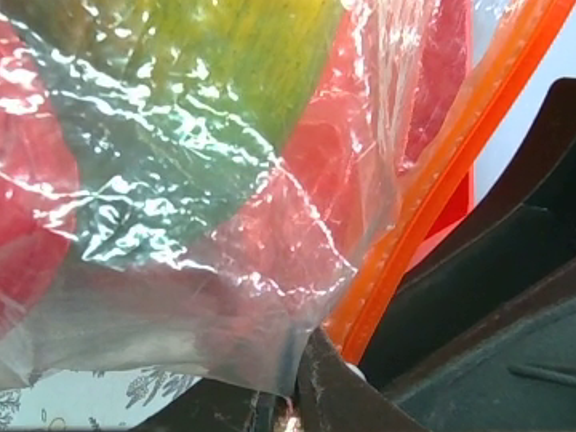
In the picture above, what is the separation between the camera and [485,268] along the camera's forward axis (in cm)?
16.5

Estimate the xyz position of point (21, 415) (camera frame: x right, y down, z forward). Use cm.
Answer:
(-9.2, 6.8, 21.2)

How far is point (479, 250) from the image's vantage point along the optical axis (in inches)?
6.55

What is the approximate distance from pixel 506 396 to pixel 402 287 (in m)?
0.04

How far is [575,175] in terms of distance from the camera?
176 mm

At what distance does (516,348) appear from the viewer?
5.65 inches

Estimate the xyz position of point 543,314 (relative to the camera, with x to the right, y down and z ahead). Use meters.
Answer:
(0.059, 0.023, 0.143)

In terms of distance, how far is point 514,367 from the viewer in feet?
0.47

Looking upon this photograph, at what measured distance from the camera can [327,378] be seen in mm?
99

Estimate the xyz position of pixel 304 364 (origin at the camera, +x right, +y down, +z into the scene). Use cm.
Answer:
(0.3, 2.7, 11.1)

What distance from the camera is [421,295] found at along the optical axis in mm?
161

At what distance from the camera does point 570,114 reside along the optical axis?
0.607 feet

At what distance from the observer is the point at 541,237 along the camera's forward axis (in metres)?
0.17
